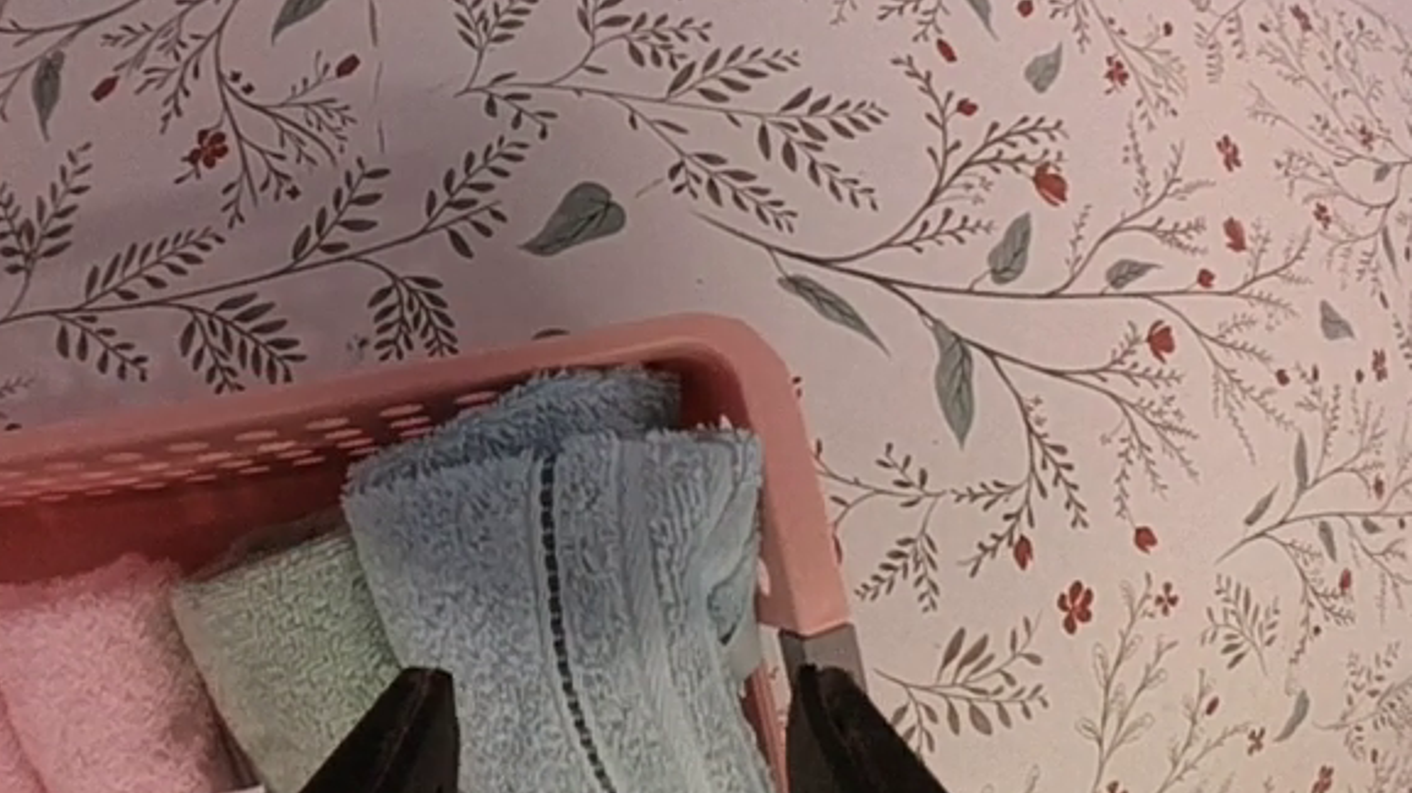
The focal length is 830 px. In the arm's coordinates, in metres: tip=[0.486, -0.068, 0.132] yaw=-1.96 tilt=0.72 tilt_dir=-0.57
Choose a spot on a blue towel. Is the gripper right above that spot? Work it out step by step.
Blue towel: at (561, 571)
Where the gripper would land: (585, 649)
Gap right in the image ≈ -0.004 m
Gap up in the image ≈ 0.013 m
Image right, in the arm's axes = (cos(yaw), sin(yaw)) = (cos(-1.96), sin(-1.96)) = (-0.379, -0.925)
Image up, in the arm's axes = (-sin(yaw), cos(yaw)) = (0.925, -0.379)
Move = gap right * image right + gap up * image up = -0.004 * (-0.379, -0.925) + 0.013 * (0.925, -0.379) = (0.014, -0.001) m
Goal = tip + move = (0.486, -0.068) + (0.014, -0.001) = (0.500, -0.069) m
Length of the move = sqrt(0.014^2 + (-0.001)^2) = 0.014 m
Lined up (within 0.02 m)? 0.014 < 0.02, so yes
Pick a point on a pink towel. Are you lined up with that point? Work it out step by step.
Pink towel: at (99, 681)
Where the gripper would land: (585, 649)
Gap right in the image ≈ -0.106 m
Gap up in the image ≈ -0.022 m
Image right, in the arm's axes = (cos(yaw), sin(yaw)) = (cos(-1.96), sin(-1.96)) = (-0.379, -0.925)
Image up, in the arm's axes = (-sin(yaw), cos(yaw)) = (0.925, -0.379)
Move = gap right * image right + gap up * image up = -0.106 * (-0.379, -0.925) + (-0.022) * (0.925, -0.379) = (0.020, 0.106) m
Goal = tip + move = (0.486, -0.068) + (0.020, 0.106) = (0.506, 0.038) m
Length of the move = sqrt(0.020^2 + 0.106^2) = 0.108 m
Lined up (within 0.02 m)? 0.108 >= 0.02, so no
